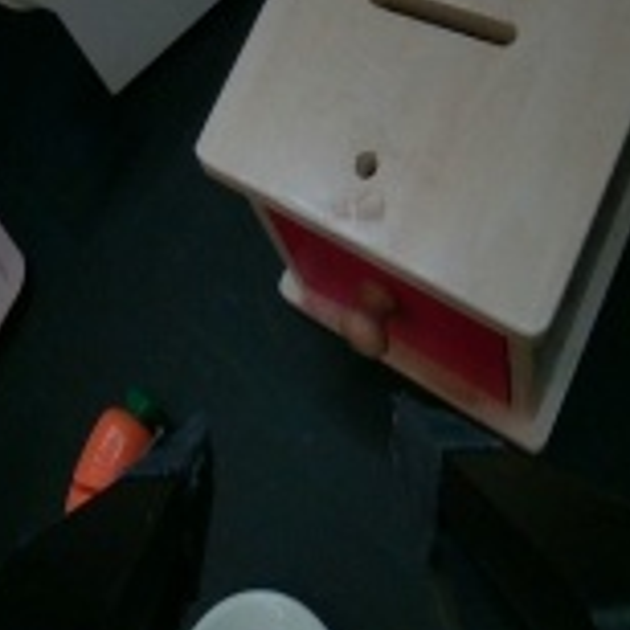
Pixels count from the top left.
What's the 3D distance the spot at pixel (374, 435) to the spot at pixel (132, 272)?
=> Around 7.4 in.
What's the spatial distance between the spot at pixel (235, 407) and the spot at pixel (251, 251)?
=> Estimated: 3.0 in.
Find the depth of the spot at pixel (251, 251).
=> Roughly 16.1 in from the viewpoint.
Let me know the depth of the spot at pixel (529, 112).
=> I'd say 9.9 in.
